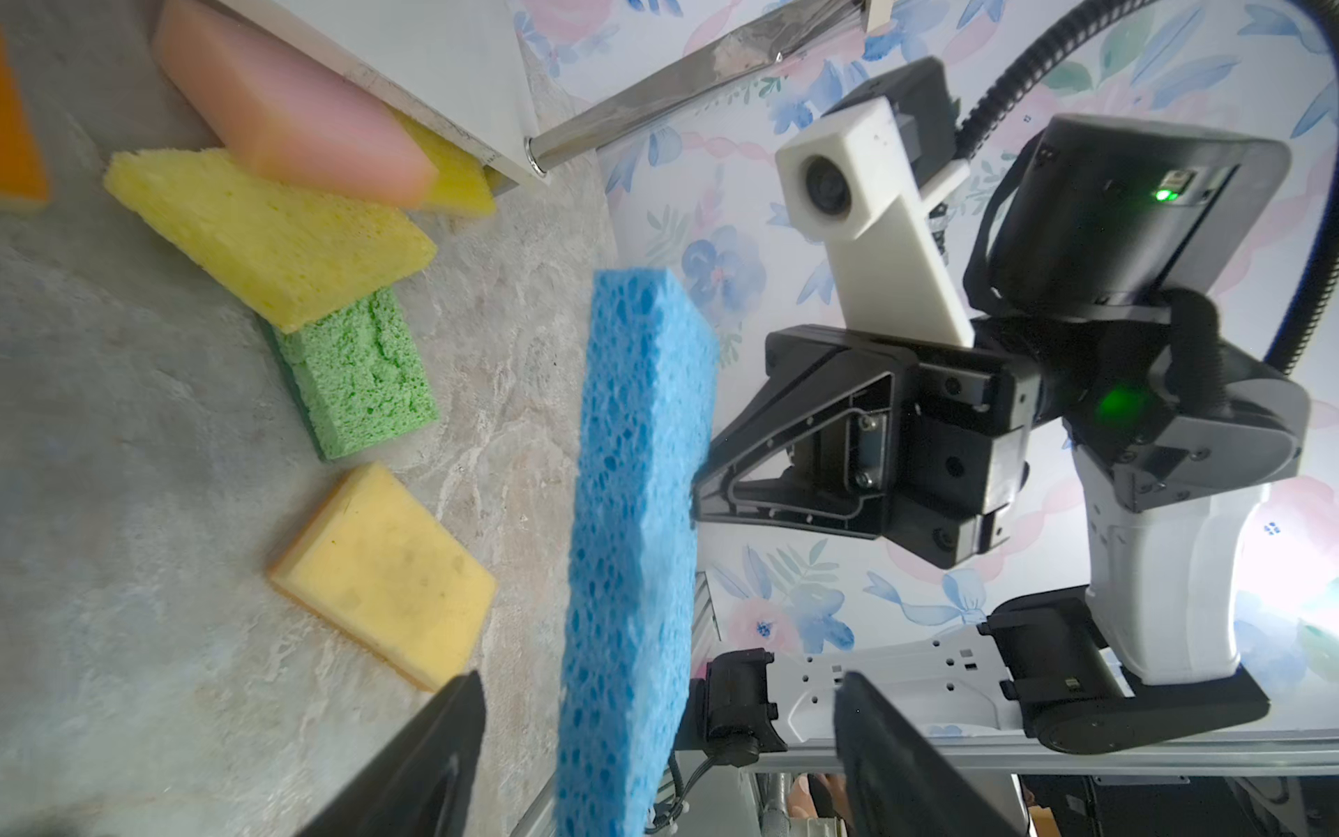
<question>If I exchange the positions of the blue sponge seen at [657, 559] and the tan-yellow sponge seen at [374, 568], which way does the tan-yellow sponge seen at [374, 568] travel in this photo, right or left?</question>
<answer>right</answer>
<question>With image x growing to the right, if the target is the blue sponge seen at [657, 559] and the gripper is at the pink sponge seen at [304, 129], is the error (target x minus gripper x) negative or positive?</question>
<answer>positive</answer>
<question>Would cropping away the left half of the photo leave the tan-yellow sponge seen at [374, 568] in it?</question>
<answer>no</answer>
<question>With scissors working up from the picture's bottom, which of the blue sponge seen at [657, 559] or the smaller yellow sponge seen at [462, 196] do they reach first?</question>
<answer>the blue sponge</answer>
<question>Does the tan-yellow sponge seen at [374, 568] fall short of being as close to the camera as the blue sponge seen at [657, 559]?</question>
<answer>yes</answer>
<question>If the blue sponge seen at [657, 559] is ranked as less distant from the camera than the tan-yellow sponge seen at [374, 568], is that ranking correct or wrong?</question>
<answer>correct</answer>
